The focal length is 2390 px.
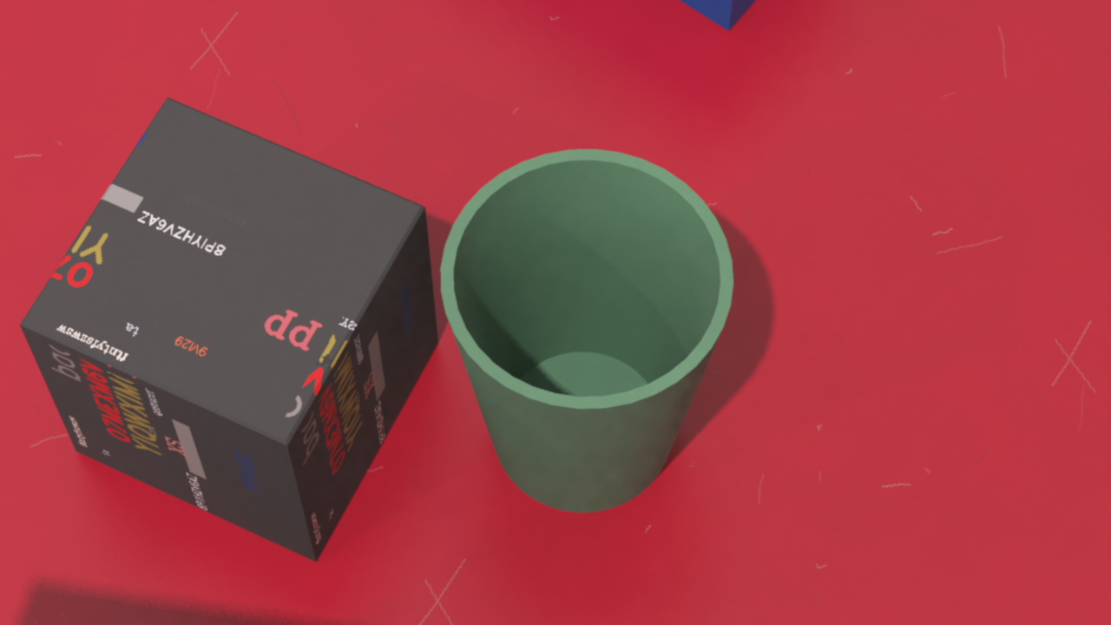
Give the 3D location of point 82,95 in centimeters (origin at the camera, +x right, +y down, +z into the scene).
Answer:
(-13.4, -6.1, 67.9)

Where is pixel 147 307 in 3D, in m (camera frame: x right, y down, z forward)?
(-0.096, -0.001, 0.563)

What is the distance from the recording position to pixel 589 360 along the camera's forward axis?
2.090 feet

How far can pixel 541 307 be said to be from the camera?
616 mm

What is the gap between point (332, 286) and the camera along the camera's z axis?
565 mm

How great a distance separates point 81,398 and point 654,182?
15.0 centimetres

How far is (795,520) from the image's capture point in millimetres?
621

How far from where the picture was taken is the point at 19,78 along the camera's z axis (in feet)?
2.235

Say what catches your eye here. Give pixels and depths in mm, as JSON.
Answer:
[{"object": "box", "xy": [238, 325], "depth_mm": 561}]

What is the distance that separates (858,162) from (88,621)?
0.244 metres

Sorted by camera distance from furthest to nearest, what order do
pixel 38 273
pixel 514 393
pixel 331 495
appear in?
pixel 38 273, pixel 331 495, pixel 514 393

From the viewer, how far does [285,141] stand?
67.2cm

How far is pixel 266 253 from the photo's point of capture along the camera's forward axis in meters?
0.569

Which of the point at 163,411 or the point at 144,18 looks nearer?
the point at 163,411

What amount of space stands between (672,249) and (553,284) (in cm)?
4.1

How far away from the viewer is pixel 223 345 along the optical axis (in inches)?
21.99

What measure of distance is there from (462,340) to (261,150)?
7.7 centimetres

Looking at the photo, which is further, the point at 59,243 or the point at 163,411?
the point at 59,243
